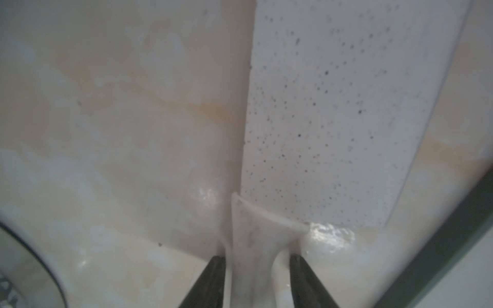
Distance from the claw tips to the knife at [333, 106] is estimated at 8 cm.
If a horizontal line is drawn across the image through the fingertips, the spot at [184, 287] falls below it.
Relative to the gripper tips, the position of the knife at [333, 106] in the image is higher.
